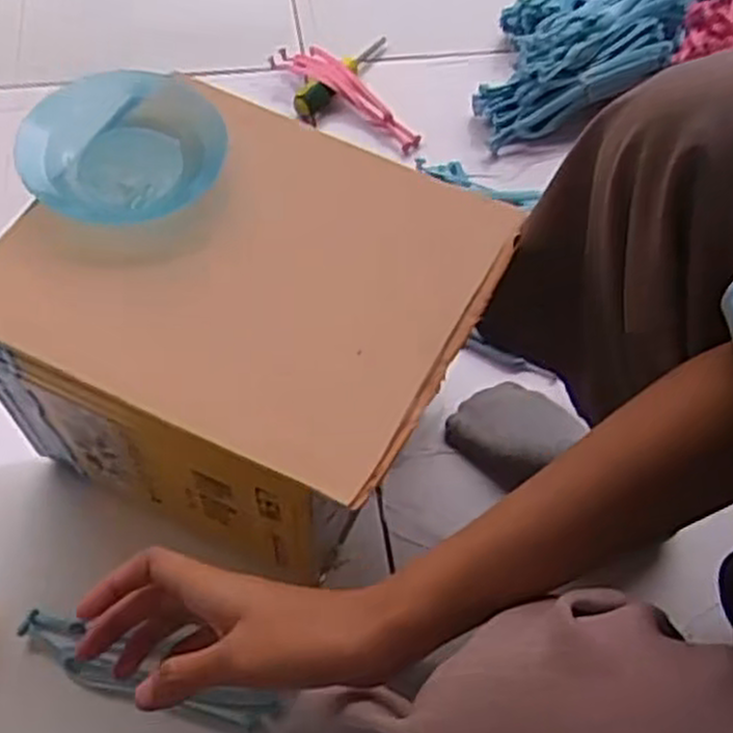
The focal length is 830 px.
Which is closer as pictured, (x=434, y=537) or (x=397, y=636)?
(x=397, y=636)

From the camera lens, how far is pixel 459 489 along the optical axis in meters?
0.685

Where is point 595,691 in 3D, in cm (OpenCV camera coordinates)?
(6.9, 9.8, 24.3)

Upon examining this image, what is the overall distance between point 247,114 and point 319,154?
2.09 inches

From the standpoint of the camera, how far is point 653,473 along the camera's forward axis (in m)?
0.352

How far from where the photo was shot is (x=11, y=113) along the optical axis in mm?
931

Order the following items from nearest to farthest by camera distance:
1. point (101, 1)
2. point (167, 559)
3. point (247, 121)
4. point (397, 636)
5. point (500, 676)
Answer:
1. point (500, 676)
2. point (397, 636)
3. point (167, 559)
4. point (247, 121)
5. point (101, 1)

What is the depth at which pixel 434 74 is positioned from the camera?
38.35 inches

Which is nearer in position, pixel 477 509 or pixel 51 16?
pixel 477 509

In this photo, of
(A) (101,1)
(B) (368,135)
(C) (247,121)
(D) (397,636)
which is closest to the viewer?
(D) (397,636)

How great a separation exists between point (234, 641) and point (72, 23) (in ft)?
4.172

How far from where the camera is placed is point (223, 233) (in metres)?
0.529

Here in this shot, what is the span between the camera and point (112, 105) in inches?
21.94

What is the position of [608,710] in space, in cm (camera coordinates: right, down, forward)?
(7.3, 10.3, 24.2)

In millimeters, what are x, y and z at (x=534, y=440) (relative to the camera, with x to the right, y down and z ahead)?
(142, 63, 695)

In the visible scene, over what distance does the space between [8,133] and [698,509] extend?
34.28 inches

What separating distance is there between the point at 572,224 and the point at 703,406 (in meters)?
0.166

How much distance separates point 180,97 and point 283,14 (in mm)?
1012

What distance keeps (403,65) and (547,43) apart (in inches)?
6.61

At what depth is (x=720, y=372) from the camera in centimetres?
35.6

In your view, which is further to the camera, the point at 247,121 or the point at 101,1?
the point at 101,1

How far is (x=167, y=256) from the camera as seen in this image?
518 millimetres

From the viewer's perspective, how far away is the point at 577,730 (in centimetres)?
23.8
